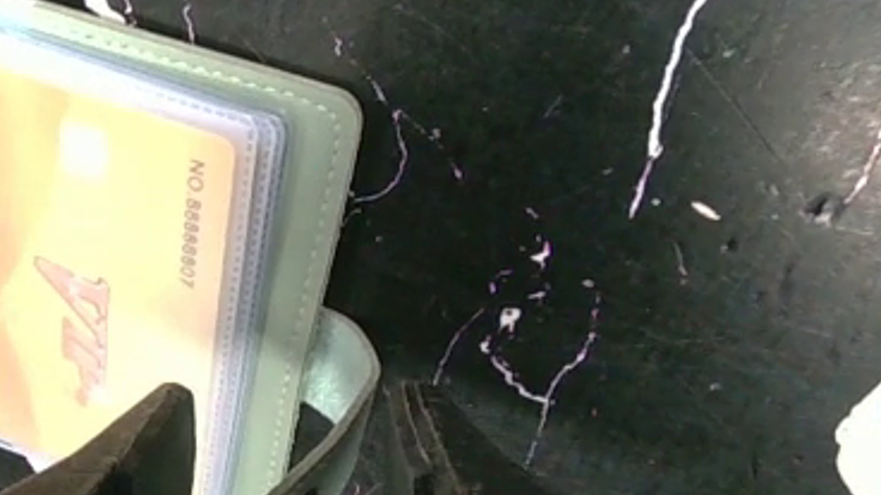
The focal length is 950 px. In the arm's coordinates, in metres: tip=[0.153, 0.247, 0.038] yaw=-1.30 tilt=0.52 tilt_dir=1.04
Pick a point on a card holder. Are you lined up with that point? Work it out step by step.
Card holder: at (307, 355)
Where the gripper would land: (337, 330)
Offset right in the image ≈ -0.004 m
Offset up in the image ≈ -0.005 m
Image right, in the arm's axes = (cos(yaw), sin(yaw)) = (cos(-1.30), sin(-1.30)) = (0.267, -0.964)
Image up, in the arm's axes = (-sin(yaw), cos(yaw)) = (0.964, 0.267)
Move = offset right × image right + offset up × image up = -0.004 × (0.267, -0.964) + (-0.005) × (0.964, 0.267) = (-0.006, 0.003) m
Target = tip + move = (0.153, 0.247) + (-0.006, 0.003) = (0.147, 0.250) m
Distance to move = √((-0.006)² + 0.003²) = 0.007 m
Lined up (within 0.02 m)? 0.007 < 0.02, so yes
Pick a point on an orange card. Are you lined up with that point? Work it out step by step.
Orange card: at (94, 202)
Where the gripper would land: (337, 330)
Offset right in the image ≈ -0.042 m
Offset up in the image ≈ 0.022 m
Image right, in the arm's axes = (cos(yaw), sin(yaw)) = (cos(-1.30), sin(-1.30)) = (0.267, -0.964)
Image up, in the arm's axes = (-sin(yaw), cos(yaw)) = (0.964, 0.267)
Move = offset right × image right + offset up × image up = -0.042 × (0.267, -0.964) + 0.022 × (0.964, 0.267) = (0.010, 0.046) m
Target = tip + move = (0.153, 0.247) + (0.010, 0.046) = (0.163, 0.293) m
Distance to move = √(0.010² + 0.046²) = 0.047 m
Lined up (within 0.02 m)? 0.047 ≥ 0.02, so no
